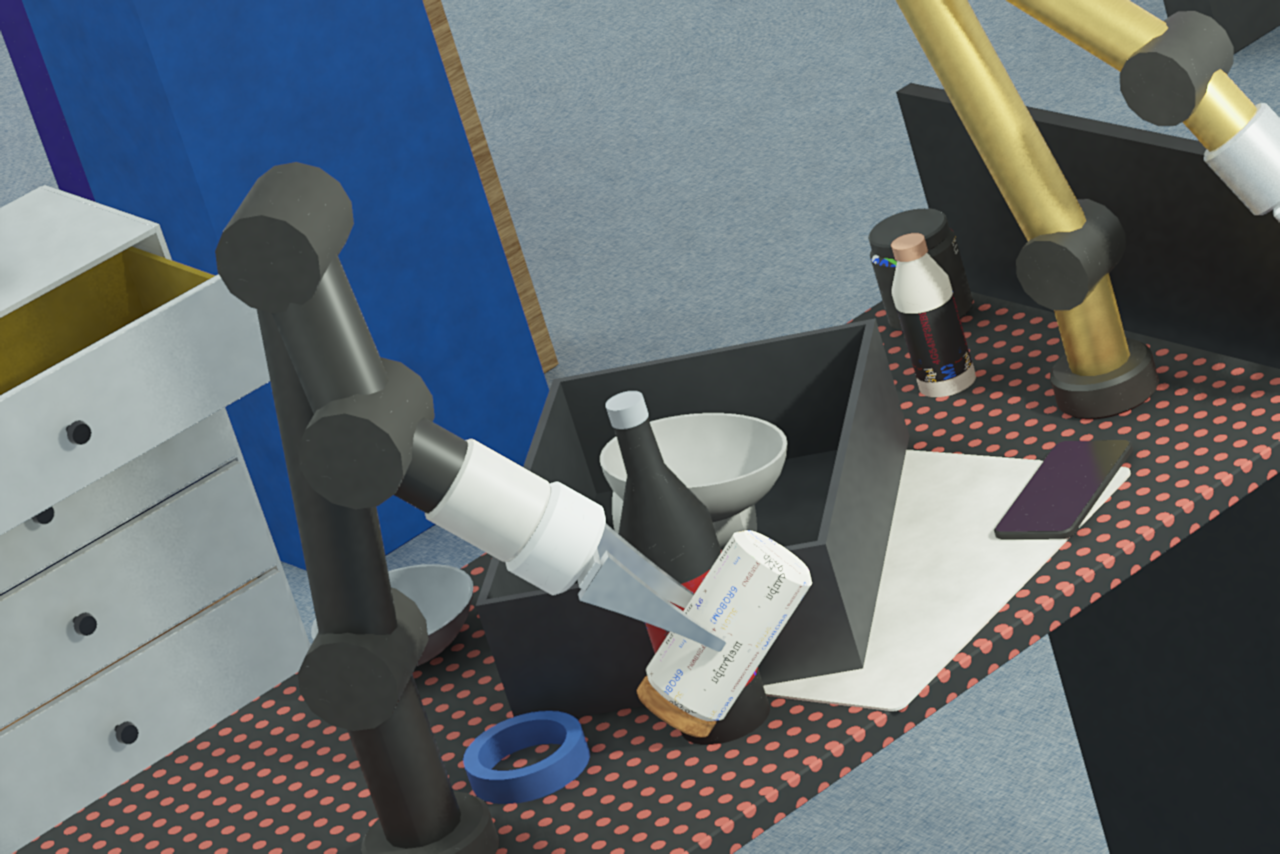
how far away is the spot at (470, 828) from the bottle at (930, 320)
0.7 metres
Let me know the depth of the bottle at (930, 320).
4.2 metres
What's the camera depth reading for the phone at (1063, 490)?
4.0 metres
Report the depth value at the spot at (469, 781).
3.9 metres
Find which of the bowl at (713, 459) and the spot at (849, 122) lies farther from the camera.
The spot at (849, 122)
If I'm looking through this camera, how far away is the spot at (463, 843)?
3.7 metres
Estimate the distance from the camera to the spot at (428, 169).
6.1 metres
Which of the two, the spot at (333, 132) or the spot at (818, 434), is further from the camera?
The spot at (333, 132)
